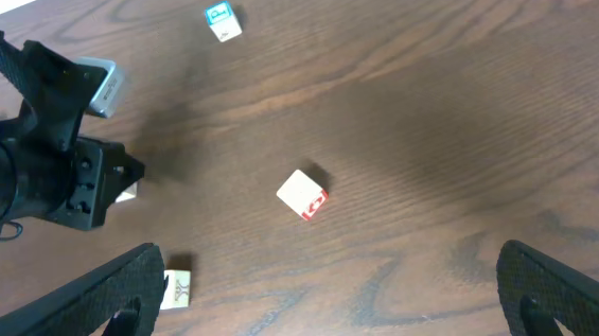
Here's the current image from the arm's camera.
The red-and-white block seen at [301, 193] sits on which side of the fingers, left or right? Going by the photo, left.
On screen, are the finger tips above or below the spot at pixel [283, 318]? The finger tips appear above the spot at pixel [283, 318] in the photo.
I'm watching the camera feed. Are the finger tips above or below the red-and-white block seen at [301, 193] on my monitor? In the picture, the finger tips are below the red-and-white block seen at [301, 193].
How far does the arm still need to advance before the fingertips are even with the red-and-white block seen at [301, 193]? Close to 18.3 centimeters.
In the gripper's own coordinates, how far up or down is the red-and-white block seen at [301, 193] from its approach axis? Shift 9.3 centimeters down.
